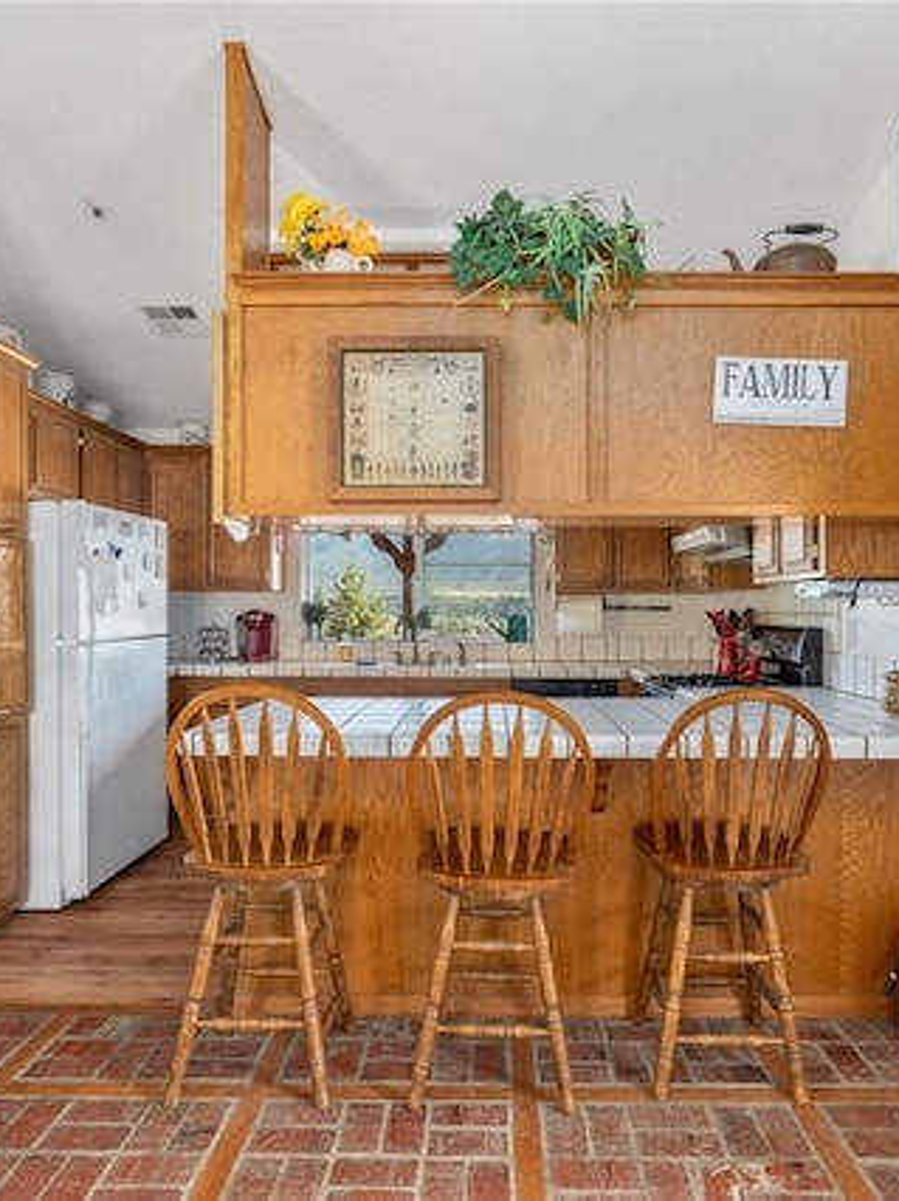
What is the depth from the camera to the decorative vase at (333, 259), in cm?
242.0
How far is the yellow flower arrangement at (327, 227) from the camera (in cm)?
243.0
